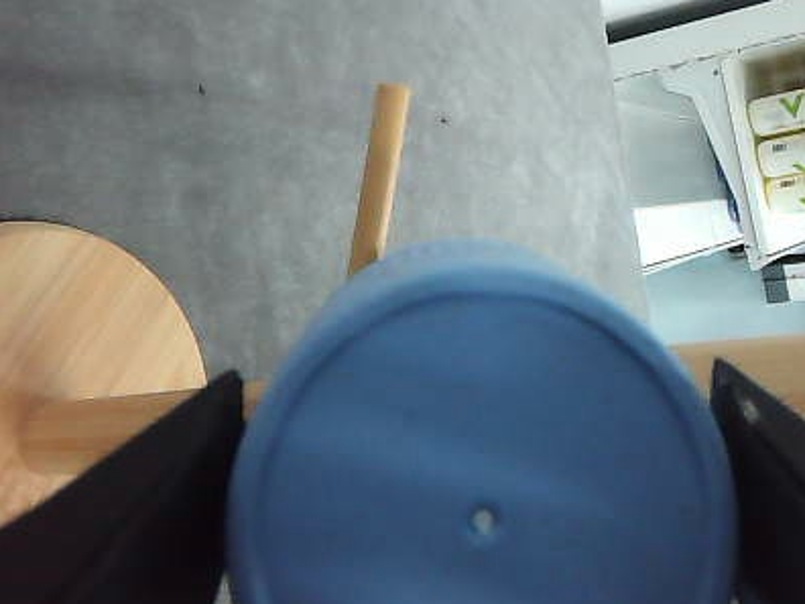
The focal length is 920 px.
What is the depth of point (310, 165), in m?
0.499
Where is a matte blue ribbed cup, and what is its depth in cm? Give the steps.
Pixel: (480, 476)
Edge pixels: (240, 452), (722, 452)
Apparent size = 722 - 240 = 482 px
Physical size ~ 5.3 cm
Distance from the camera = focal length * physical size / apparent size = 920 * 5.3 / 482 = 10.1 cm
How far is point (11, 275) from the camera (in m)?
0.323
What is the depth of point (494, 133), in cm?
70.6
